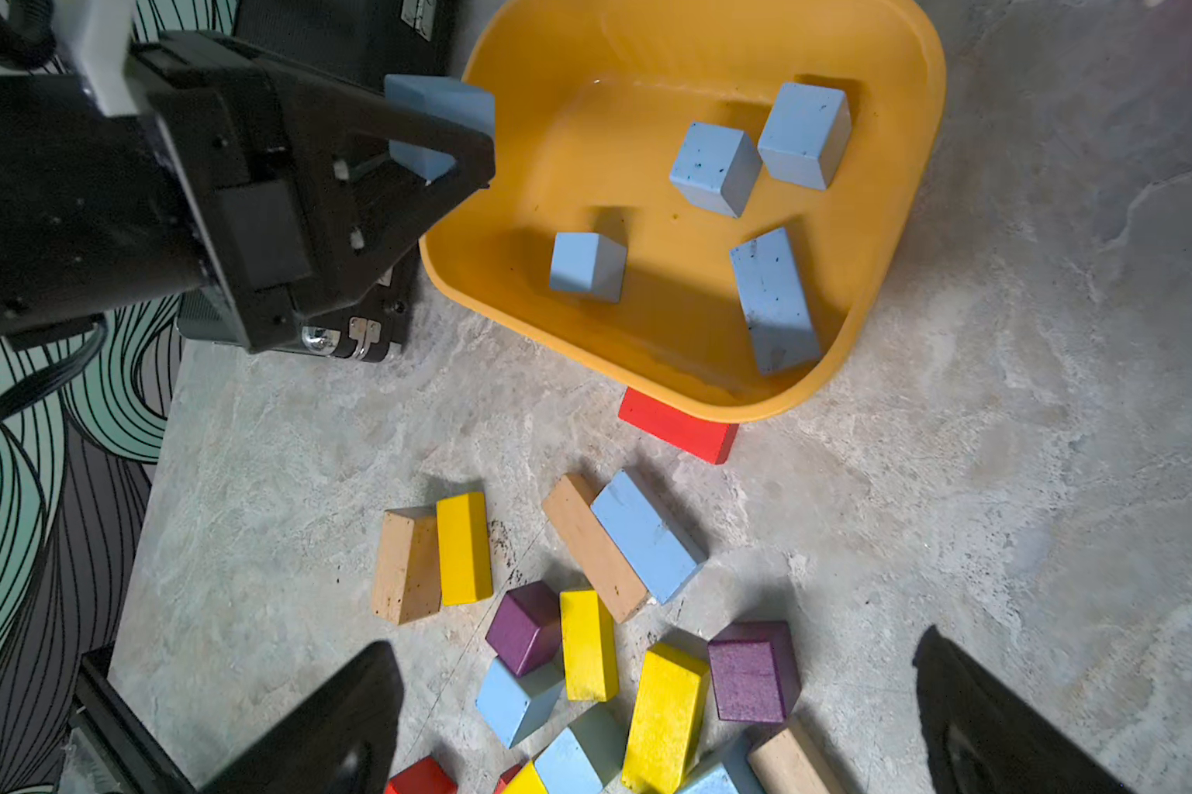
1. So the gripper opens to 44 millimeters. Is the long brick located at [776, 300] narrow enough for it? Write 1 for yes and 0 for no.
1
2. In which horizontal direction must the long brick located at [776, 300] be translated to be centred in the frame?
Left
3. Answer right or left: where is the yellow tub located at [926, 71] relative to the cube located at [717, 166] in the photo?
Right
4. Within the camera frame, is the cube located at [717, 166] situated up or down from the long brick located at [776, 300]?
Up
